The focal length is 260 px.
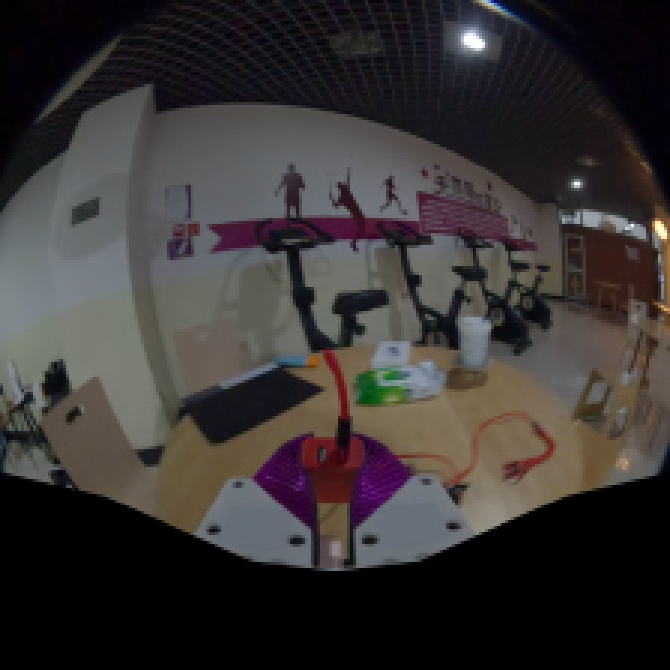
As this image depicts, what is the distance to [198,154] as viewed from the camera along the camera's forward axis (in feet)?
4.798

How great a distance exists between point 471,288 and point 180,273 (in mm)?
3356

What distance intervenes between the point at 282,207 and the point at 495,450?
2.112m

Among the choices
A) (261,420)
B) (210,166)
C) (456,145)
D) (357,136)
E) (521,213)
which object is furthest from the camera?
(521,213)

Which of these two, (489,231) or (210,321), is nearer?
(210,321)

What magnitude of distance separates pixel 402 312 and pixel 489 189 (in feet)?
9.085

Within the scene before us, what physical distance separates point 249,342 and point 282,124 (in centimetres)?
196.1

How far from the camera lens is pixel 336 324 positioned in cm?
241.1

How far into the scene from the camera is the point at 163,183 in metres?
1.398

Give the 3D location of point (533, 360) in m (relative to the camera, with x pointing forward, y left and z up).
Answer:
(2.279, -2.216, -0.294)

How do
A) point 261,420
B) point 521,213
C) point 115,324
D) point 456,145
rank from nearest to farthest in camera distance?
1. point 261,420
2. point 115,324
3. point 456,145
4. point 521,213

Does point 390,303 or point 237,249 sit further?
point 390,303

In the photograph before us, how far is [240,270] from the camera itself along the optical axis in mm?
1902

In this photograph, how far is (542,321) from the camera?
321.7cm

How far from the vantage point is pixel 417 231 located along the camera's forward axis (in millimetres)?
2617

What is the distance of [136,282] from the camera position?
1224 millimetres

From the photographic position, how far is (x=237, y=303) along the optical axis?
6.407 feet

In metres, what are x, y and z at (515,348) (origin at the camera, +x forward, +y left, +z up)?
(2.534, -2.121, -0.169)

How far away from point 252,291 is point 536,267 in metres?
4.076

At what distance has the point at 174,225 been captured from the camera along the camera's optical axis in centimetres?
155.7

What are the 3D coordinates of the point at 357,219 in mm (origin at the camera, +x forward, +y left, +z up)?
(2262, -205, 1059)

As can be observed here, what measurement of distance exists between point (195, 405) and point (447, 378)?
662 mm

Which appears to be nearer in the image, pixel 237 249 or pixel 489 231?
pixel 237 249
